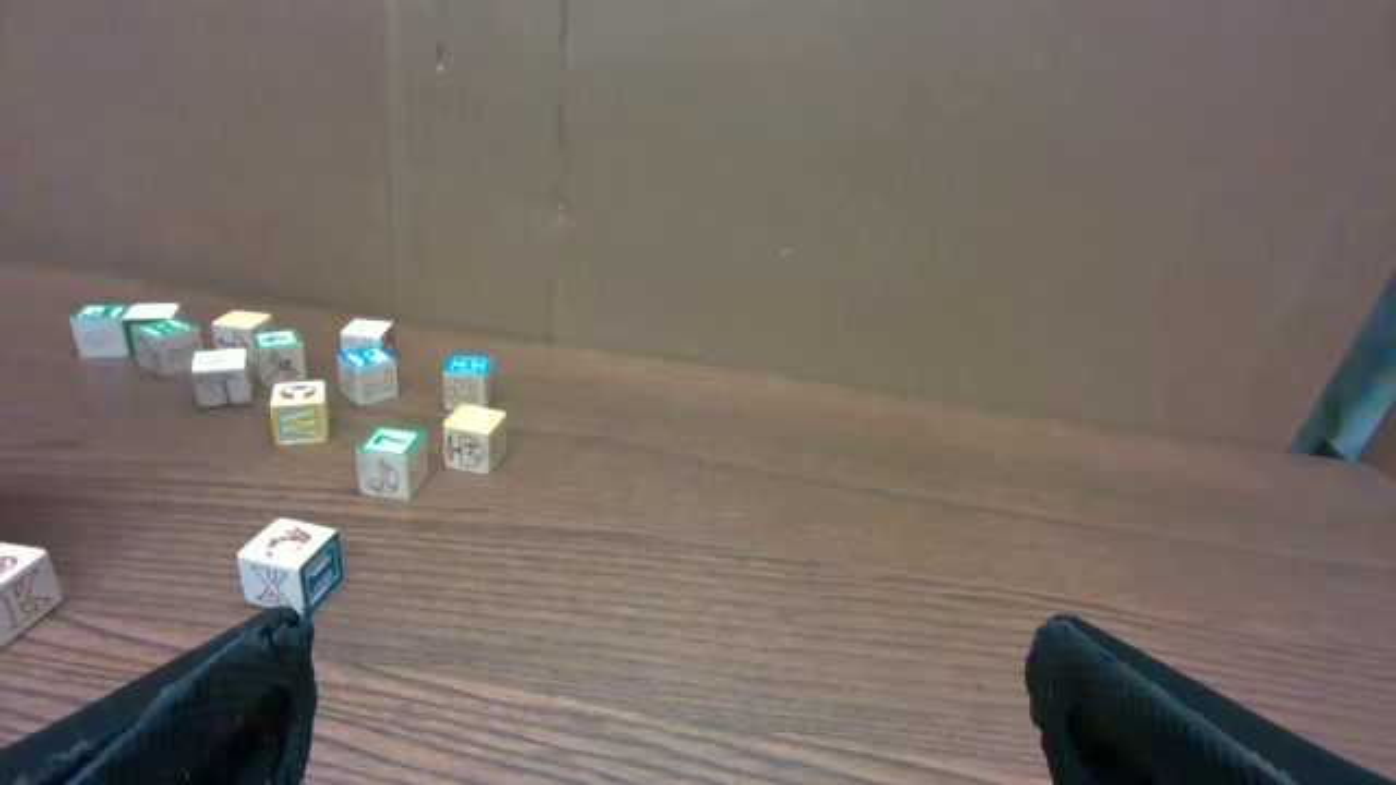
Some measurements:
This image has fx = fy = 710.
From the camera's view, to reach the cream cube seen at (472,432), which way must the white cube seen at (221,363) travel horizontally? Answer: Right.
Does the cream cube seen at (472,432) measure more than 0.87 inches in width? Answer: Yes.
